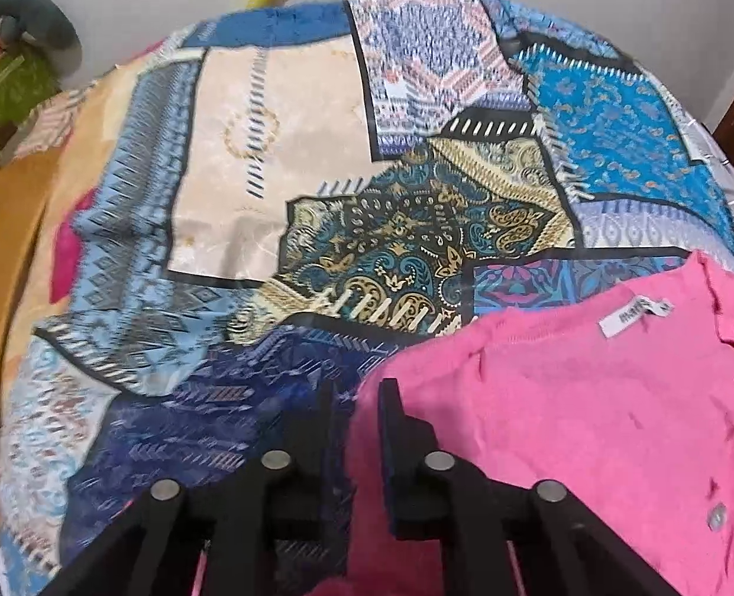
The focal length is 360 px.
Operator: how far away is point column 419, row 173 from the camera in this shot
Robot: approximately 25.5 cm
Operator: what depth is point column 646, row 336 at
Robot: approximately 14.4 cm
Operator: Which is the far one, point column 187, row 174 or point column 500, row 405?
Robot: point column 187, row 174
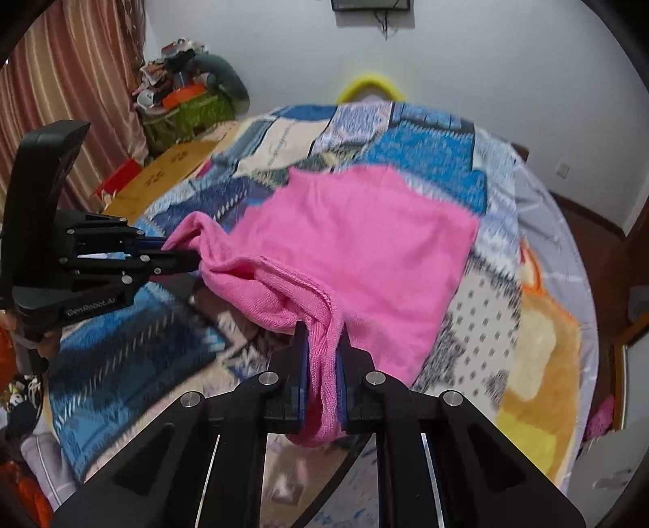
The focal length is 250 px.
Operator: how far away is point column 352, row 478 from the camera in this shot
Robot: approximately 12.6 cm
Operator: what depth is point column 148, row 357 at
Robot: approximately 17.3 cm
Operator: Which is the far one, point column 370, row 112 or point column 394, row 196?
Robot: point column 370, row 112
